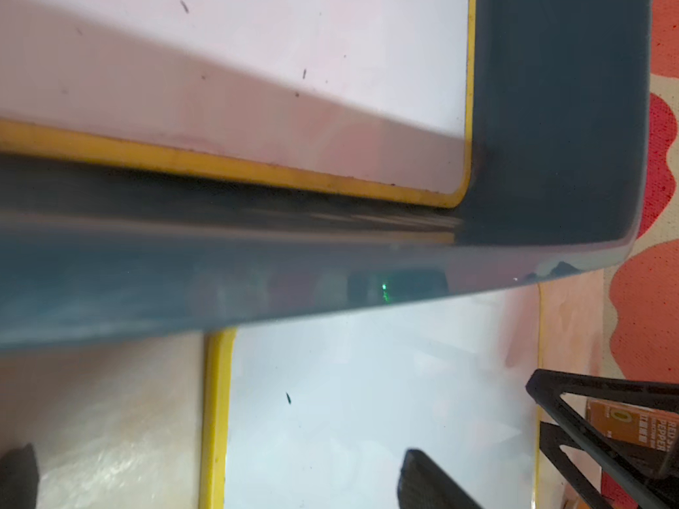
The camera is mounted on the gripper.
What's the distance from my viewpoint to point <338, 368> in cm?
16.9 centimeters
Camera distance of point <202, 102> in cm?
10.1 centimeters
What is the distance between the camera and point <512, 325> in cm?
31.6 centimeters
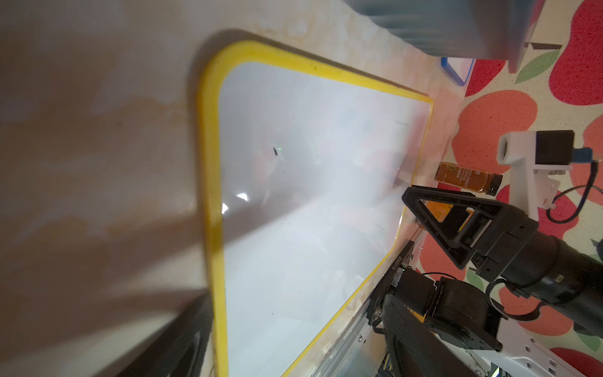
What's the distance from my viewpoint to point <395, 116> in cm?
18.4 centimeters
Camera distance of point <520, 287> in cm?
20.0 centimeters
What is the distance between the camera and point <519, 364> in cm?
29.0 centimeters
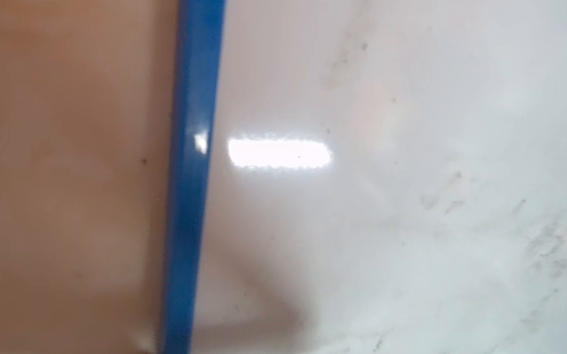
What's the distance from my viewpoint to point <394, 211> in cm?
9.8 centimeters
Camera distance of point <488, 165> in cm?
10.2 centimeters
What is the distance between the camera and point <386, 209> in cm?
9.6 centimeters
